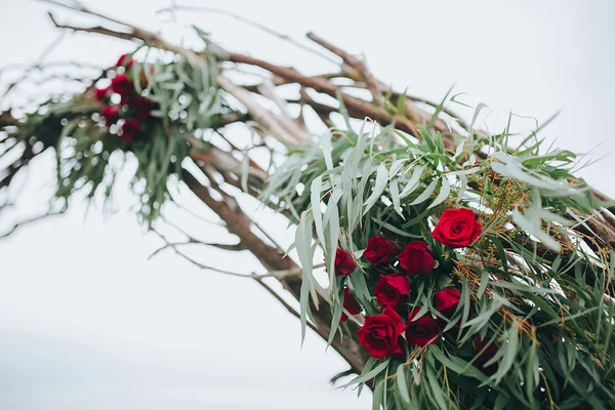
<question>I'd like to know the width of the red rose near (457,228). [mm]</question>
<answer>58 mm</answer>
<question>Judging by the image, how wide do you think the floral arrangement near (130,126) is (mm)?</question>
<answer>371 mm</answer>
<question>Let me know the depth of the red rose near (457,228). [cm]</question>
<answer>88.9 cm</answer>
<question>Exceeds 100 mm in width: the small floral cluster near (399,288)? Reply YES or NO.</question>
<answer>YES</answer>
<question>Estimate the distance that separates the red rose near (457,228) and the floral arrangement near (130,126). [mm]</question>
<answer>898 mm</answer>
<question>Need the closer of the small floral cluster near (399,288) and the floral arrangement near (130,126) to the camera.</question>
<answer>the small floral cluster</answer>
